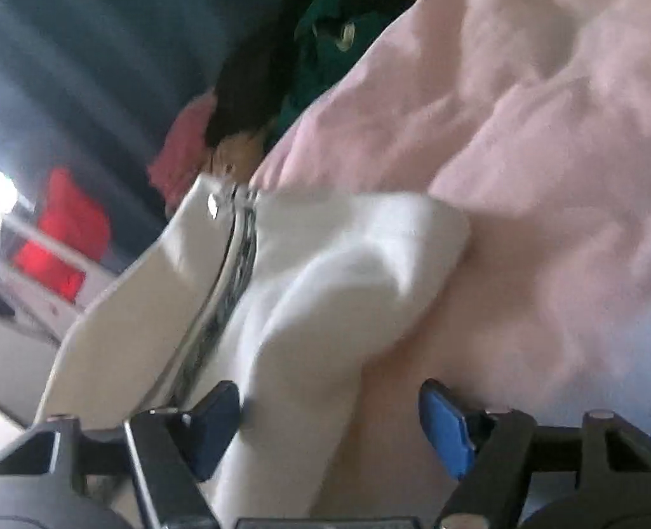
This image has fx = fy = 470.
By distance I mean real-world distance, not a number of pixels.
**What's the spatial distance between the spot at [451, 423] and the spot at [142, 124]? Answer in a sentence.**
Between the spot at [451, 423] and the spot at [142, 124], the distance is 50.6 inches.

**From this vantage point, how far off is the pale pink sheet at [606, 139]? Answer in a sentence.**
The pale pink sheet at [606, 139] appears at a camera distance of 7.0 inches.

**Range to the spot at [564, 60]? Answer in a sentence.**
The camera is separated from the spot at [564, 60] by 8.6 inches.

